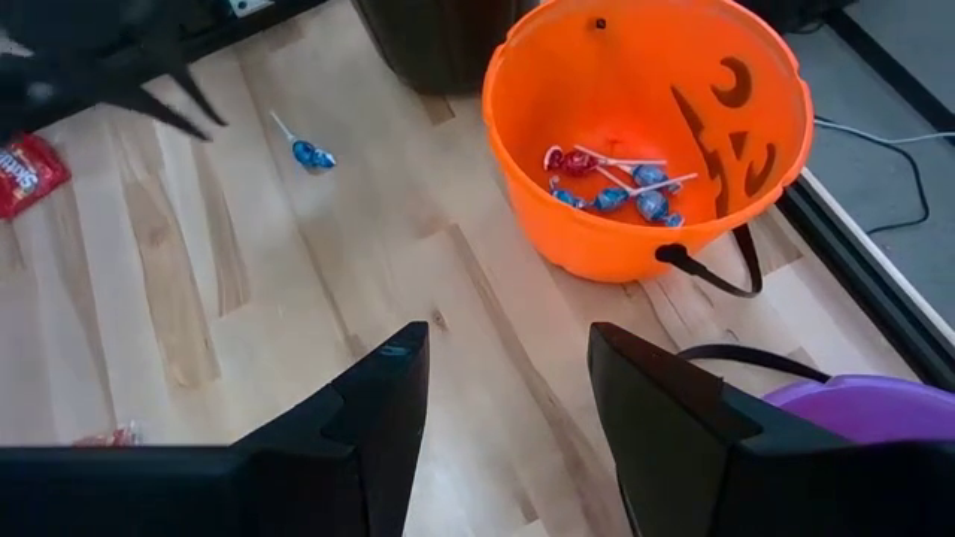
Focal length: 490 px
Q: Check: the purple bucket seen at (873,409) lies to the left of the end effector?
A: no
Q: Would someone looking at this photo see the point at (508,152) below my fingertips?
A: No.
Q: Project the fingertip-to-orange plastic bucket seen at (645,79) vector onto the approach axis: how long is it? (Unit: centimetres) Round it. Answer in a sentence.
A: The forward offset of the orange plastic bucket seen at (645,79) from the gripper's fingertips along the gripper's pointing direction is 29 cm.
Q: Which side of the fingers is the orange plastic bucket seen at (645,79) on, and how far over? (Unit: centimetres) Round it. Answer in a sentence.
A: The left/right displacement of the orange plastic bucket seen at (645,79) relative to the tool tip is 12 cm to the right.
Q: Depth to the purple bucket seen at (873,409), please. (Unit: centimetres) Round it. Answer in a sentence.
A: The purple bucket seen at (873,409) is at a depth of 22 cm.
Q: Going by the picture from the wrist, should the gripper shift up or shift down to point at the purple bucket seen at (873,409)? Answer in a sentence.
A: To be aimed dead at the purple bucket seen at (873,409), I should move in my camera view down.
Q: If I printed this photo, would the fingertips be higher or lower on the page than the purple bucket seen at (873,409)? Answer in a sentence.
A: In the photo, the fingertips appear higher than the purple bucket seen at (873,409).
